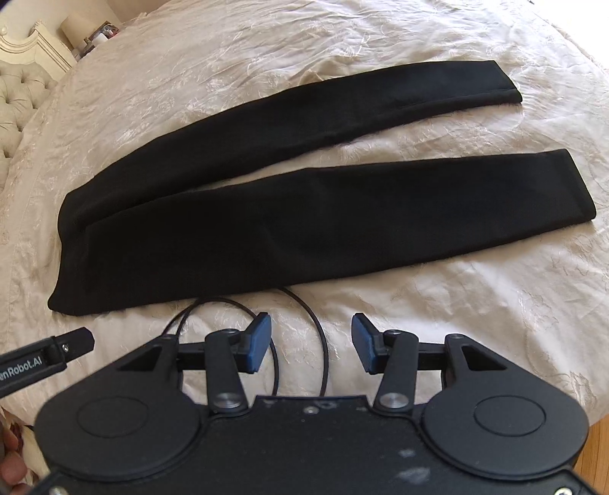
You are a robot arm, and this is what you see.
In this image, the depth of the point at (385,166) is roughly 26.0 cm.
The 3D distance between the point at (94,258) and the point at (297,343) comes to 29.9 cm.
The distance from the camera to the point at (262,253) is 25.3 cm.
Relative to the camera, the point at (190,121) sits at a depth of 35.0 cm.
